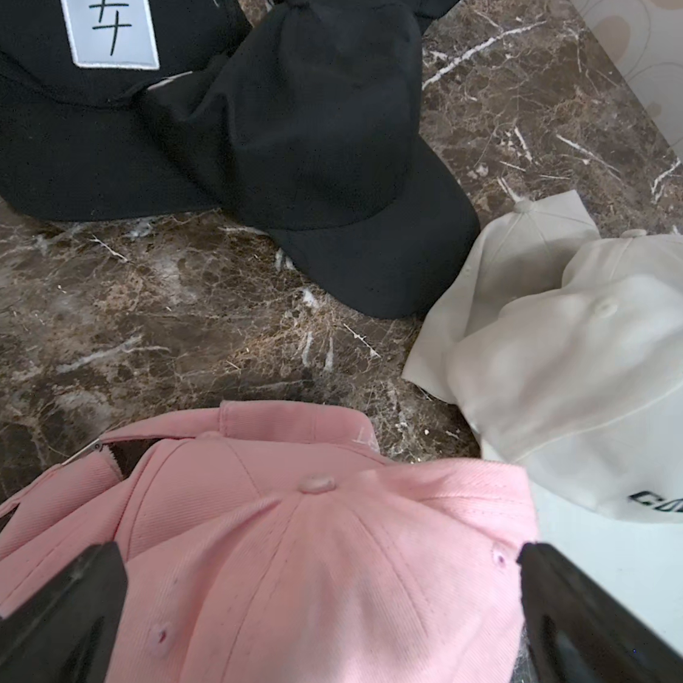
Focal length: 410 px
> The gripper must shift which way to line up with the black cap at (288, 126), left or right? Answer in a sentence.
The lateral correction needed for the black cap at (288, 126) is to the left.
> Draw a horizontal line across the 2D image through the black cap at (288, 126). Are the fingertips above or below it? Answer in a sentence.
In the 2D image, the fingertips are below the black cap at (288, 126).
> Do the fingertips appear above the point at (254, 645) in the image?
Yes.
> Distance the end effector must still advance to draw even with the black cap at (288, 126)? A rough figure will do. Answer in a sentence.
Measured along the approach axis, the fingertips are short of the black cap at (288, 126) by 18cm.
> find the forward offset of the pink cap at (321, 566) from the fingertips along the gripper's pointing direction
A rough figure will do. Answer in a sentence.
Looking down the gripper's axis, the fingertips are behind the pink cap at (321, 566) by 2cm.
